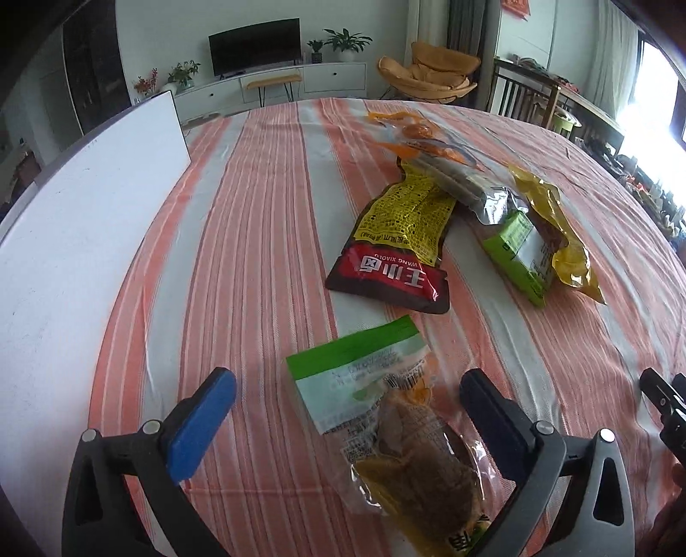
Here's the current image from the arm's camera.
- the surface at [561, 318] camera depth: 13.4cm.
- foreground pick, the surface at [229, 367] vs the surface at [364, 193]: The surface at [229, 367].
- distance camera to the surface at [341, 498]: 8.7cm.
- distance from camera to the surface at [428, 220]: 17.3cm.
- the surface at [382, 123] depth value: 30.1cm.
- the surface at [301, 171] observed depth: 22.5cm.
